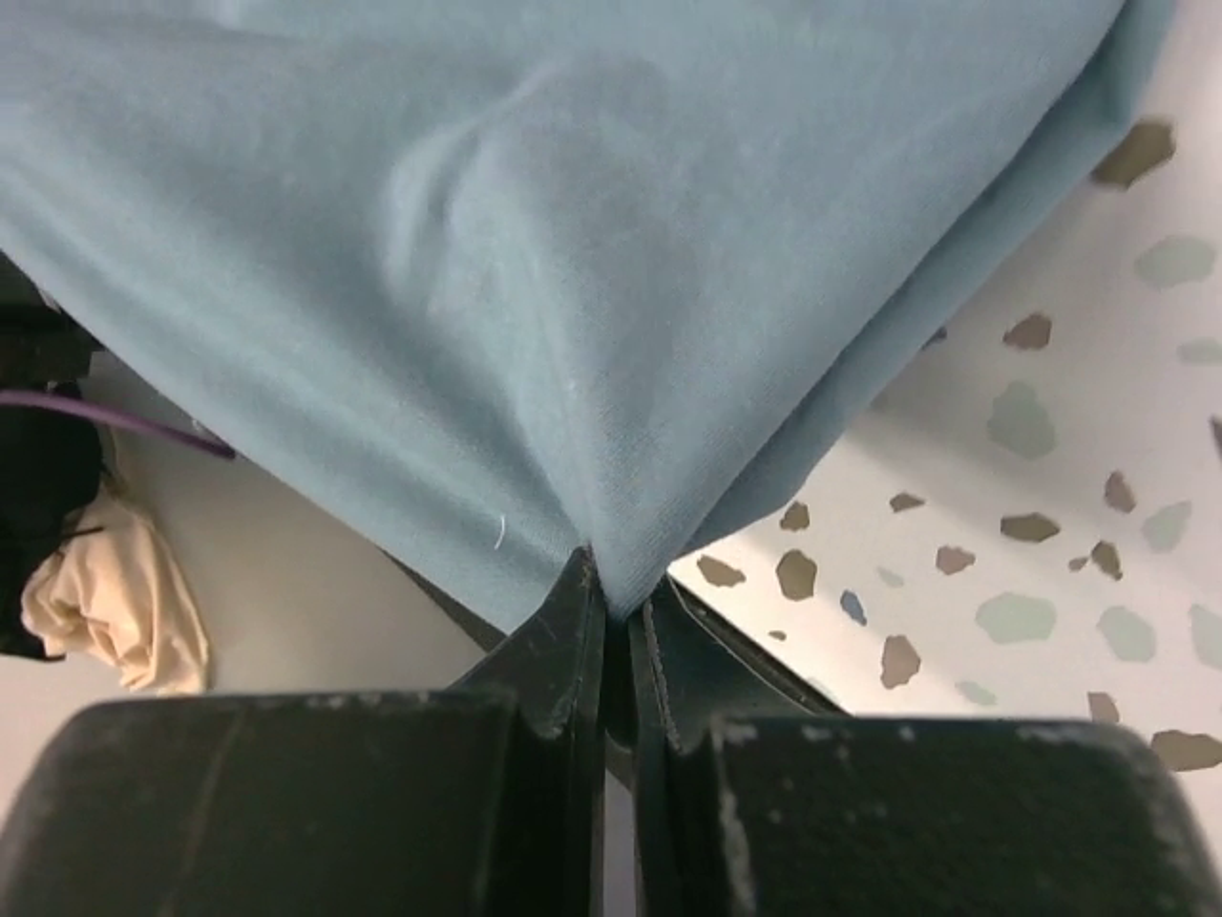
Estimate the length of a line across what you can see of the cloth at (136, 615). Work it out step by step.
Actual span ~ 16.0 cm
Opposite edges: (57, 550), (207, 674)
Span in pixels = sqrt((207 - 57)**2 + (674 - 550)**2) = 195 px
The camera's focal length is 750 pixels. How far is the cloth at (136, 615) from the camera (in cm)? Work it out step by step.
Distance from the camera = focal length * actual span / span in pixels = 750 * 16.0 / 195 = 61.5 cm
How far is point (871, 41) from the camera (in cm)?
16.4
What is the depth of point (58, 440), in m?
0.574
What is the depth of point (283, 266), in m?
0.183
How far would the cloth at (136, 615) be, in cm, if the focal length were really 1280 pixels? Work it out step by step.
Distance from the camera = focal length * actual span / span in pixels = 1280 * 16.0 / 195 = 105.0 cm
